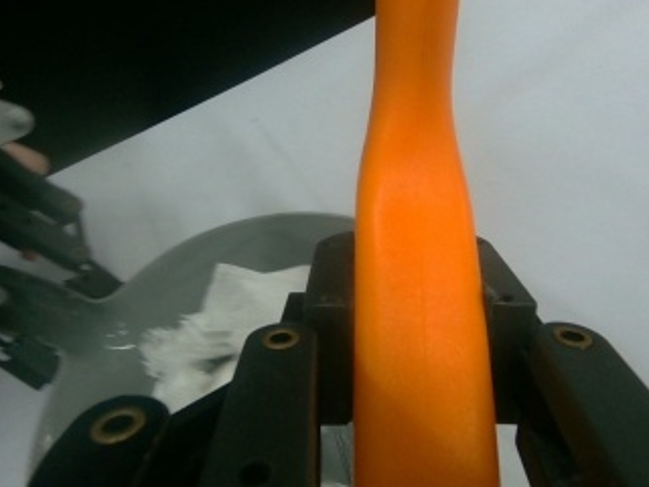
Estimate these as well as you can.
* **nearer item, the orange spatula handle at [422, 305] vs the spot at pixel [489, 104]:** The orange spatula handle at [422, 305].
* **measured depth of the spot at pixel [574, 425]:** 53 mm.
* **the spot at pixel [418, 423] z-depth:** 67 mm.
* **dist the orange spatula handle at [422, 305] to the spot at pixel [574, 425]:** 29 mm.
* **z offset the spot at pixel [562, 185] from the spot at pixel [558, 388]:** 163 mm.
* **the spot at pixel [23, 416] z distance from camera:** 222 mm.
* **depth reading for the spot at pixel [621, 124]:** 235 mm.
